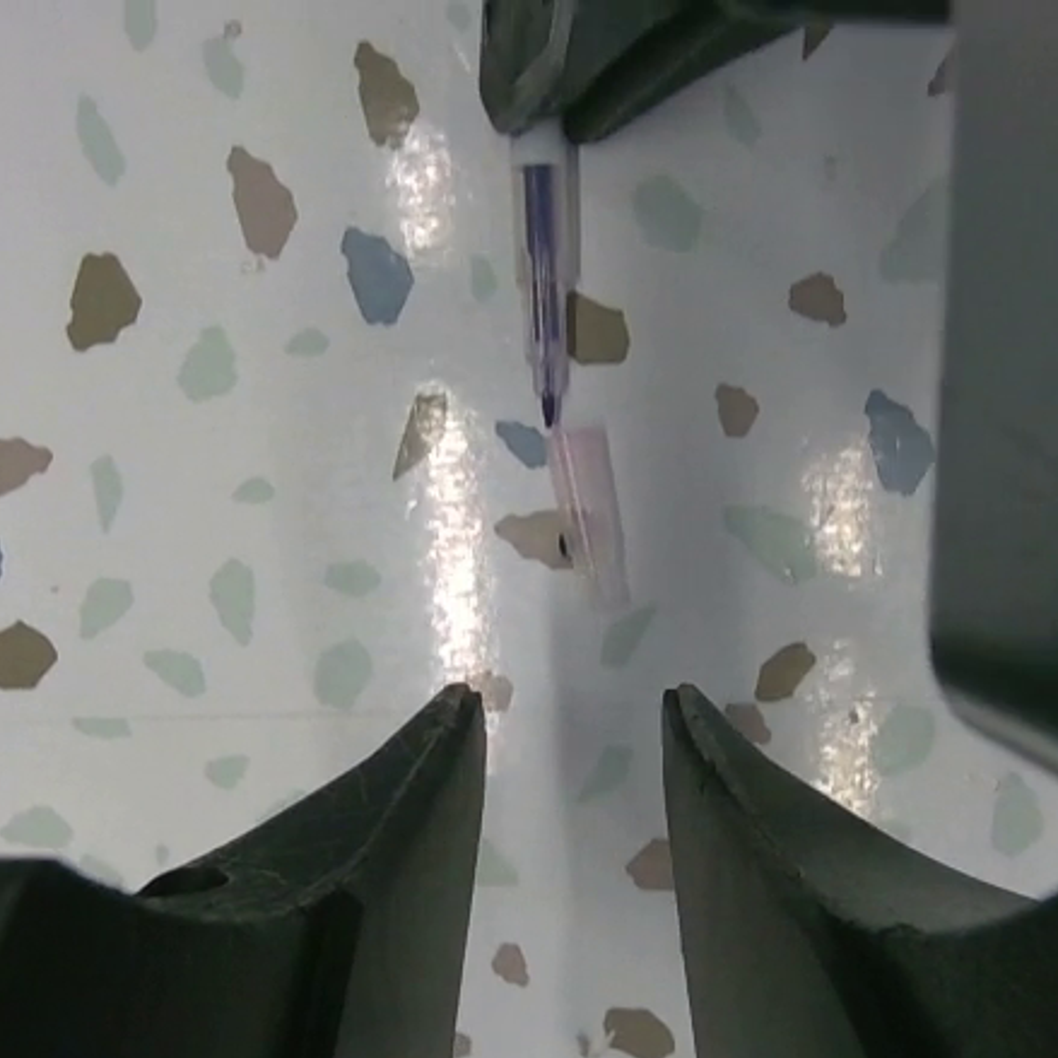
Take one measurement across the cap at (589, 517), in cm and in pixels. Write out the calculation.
Real size: about 3.6 cm
Endpoints: (575, 428), (605, 611)
Size in pixels = sqrt((605 - 575)^2 + (611 - 428)^2) = 185 px
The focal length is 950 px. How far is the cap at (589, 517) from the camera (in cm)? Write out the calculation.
Distance = focal length * real size / size in pixels = 950 * 3.6 / 185 = 18.5 cm
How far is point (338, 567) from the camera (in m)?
0.192
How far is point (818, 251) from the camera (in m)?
0.171
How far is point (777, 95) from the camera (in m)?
0.167
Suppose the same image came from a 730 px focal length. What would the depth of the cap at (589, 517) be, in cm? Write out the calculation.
Distance = focal length * real size / size in pixels = 730 * 3.6 / 185 = 14.2 cm
